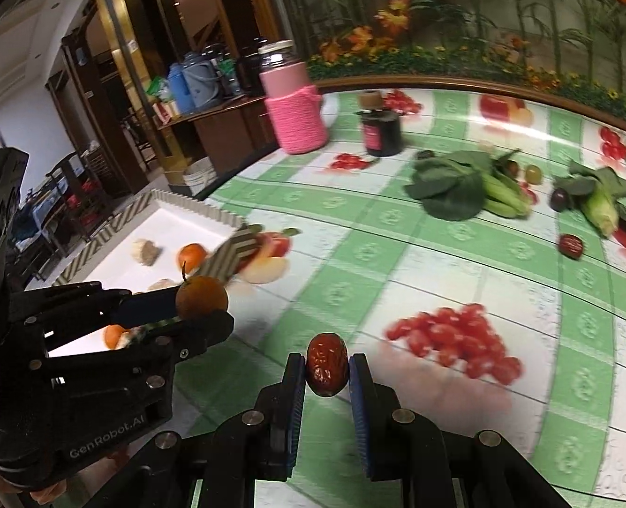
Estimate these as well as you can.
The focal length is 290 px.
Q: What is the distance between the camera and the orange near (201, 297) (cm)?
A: 14.5 cm.
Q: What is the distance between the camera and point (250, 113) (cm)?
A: 129.8 cm.
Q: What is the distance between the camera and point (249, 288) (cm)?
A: 24.3 cm.
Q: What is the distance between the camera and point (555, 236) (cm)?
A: 20.2 cm.
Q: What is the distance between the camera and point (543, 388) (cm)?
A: 11.8 cm.
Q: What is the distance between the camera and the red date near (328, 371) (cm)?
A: 11.0 cm.
